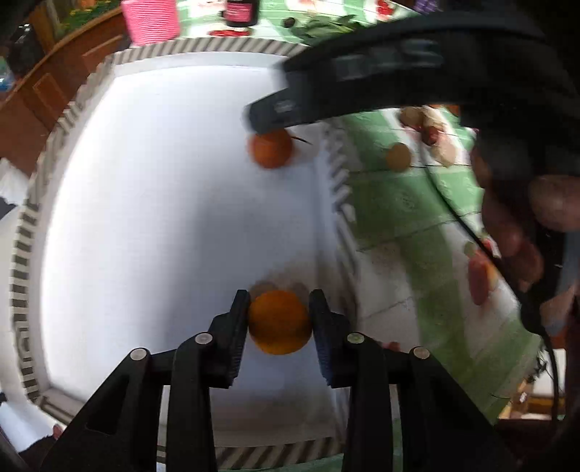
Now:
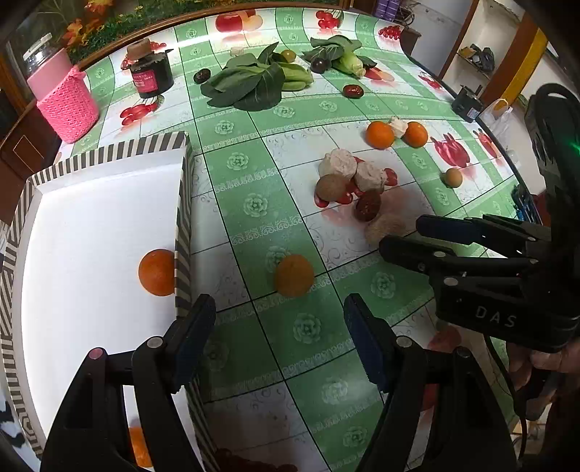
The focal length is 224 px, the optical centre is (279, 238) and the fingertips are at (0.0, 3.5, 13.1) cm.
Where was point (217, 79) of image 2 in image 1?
[309, 27]
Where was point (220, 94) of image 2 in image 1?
[310, 38]
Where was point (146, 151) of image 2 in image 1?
[256, 50]
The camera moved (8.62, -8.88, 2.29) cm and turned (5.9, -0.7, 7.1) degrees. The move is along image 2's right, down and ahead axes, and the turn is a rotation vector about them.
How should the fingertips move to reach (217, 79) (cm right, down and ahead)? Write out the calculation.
Same point in image 1: (309, 27)
Lens distortion: too large to triangulate
Depth by eye ~ 21.4 cm
Right of the camera ~ -7.5 cm
Down from the camera ~ -19.2 cm
Offset = (right, down, depth) - fingertips = (-7.5, -19.2, 21.4) - (0.0, 3.5, 13.1) = (-7.5, -22.7, 8.3) cm
Would closing now pinch that exact spot? no
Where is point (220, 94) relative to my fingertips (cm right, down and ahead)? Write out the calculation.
Same point in image 1: (310, 38)
Lens distortion: too large to triangulate
Depth by eye ~ 21.8 cm
Right of the camera ~ -6.9 cm
Down from the camera ~ -16.9 cm
Offset = (right, down, depth) - fingertips = (-6.9, -16.9, 21.8) - (0.0, 3.5, 13.1) = (-6.9, -20.4, 8.7) cm
Would closing now pinch that exact spot? no
